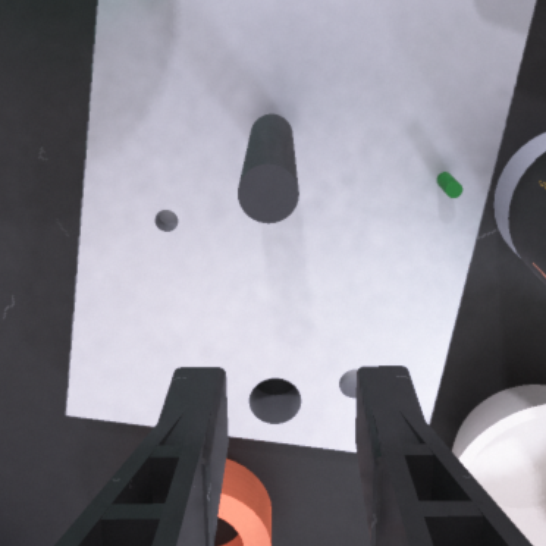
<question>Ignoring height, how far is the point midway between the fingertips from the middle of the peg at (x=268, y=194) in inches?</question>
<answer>1.0 inches</answer>
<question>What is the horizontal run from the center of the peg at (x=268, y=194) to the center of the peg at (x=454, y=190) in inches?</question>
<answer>2.0 inches</answer>
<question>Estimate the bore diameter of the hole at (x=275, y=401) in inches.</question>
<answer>0.7 inches</answer>
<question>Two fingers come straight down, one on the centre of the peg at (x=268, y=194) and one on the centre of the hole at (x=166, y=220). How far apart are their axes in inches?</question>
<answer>1.6 inches</answer>
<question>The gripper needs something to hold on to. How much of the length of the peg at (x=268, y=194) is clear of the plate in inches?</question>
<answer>2.6 inches</answer>
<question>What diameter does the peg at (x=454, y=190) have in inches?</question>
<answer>0.2 inches</answer>
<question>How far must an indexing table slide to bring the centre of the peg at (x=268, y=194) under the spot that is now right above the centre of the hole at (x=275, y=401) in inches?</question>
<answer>3.4 inches</answer>
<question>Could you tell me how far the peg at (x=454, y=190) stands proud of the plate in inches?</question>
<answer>0.5 inches</answer>
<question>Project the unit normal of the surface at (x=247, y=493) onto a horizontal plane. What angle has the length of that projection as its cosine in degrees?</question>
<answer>0°</answer>
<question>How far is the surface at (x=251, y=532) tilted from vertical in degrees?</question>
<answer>90°</answer>
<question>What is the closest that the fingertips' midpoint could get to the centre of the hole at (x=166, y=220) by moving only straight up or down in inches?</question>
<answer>1.4 inches</answer>
